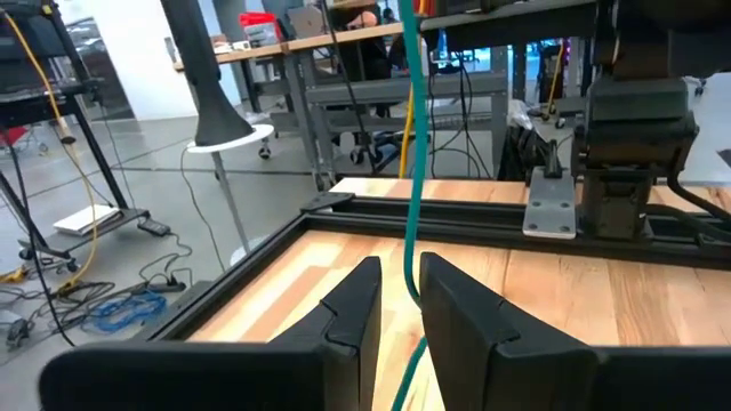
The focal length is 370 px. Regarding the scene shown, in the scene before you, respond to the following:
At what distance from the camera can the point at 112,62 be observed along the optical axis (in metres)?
4.965

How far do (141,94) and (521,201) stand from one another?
600.8 centimetres

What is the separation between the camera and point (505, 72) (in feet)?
5.720

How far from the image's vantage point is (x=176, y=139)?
4.395 m

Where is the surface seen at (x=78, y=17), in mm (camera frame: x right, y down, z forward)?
(-3707, -2446, 4675)

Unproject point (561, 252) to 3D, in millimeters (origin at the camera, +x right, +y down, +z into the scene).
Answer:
(198, 45, 379)

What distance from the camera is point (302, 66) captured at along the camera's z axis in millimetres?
2246

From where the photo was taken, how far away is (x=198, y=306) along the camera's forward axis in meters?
0.369

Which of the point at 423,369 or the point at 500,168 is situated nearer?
the point at 423,369

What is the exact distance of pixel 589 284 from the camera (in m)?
0.334

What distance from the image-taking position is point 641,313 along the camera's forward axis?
0.296 metres

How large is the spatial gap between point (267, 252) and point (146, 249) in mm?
2130

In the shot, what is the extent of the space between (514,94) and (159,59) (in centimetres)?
479.3

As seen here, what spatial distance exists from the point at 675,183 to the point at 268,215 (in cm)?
223.2

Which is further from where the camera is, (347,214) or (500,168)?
(500,168)

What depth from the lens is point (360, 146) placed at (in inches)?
112.81

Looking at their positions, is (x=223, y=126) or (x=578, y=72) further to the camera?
(x=578, y=72)

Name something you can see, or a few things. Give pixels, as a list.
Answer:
- teal strand (410, 274)
